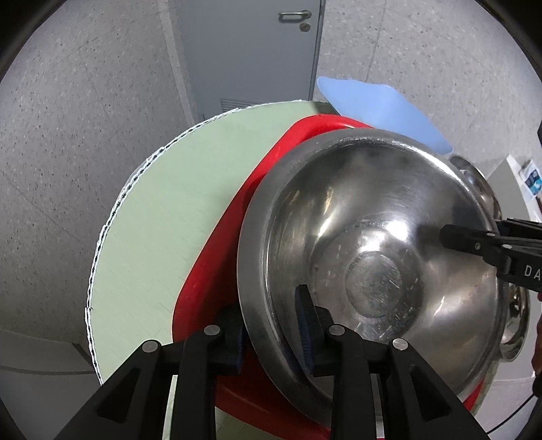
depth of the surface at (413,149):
14.9 centimeters
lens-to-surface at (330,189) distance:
16.0 centimeters
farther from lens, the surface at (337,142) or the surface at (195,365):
the surface at (337,142)
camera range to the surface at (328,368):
6.2 centimeters
